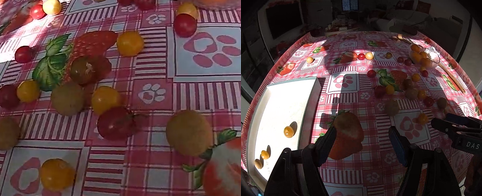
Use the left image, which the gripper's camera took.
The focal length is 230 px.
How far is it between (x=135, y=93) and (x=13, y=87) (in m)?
0.108

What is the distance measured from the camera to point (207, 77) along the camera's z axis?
16.2 cm

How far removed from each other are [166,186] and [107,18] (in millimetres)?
183

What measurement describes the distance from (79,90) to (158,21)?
0.108 meters

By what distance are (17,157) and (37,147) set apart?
1.9cm

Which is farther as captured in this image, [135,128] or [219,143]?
[135,128]

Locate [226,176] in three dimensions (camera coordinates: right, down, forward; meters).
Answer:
(0.061, 0.043, 0.117)

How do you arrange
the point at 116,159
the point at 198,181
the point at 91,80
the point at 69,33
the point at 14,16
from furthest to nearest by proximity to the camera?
the point at 14,16 → the point at 69,33 → the point at 91,80 → the point at 116,159 → the point at 198,181

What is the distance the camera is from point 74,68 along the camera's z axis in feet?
0.586

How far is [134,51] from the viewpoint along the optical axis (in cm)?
18.4

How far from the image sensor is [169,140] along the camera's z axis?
4.97 inches

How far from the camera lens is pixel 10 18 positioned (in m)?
0.328

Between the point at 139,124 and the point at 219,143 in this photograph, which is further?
the point at 139,124

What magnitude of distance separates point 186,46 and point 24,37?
200 mm

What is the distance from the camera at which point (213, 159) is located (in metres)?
0.125

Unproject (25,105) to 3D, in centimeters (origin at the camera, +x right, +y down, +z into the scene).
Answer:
(-8.5, 0.4, 19.5)

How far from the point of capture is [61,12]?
0.280 metres

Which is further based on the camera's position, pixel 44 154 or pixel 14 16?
pixel 14 16

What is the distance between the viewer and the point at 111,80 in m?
0.182

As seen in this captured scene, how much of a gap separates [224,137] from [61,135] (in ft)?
0.371

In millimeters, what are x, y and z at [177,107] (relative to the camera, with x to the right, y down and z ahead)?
(38, 6, 153)

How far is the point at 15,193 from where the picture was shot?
0.476 ft

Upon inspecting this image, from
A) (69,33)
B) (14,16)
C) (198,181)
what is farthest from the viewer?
(14,16)
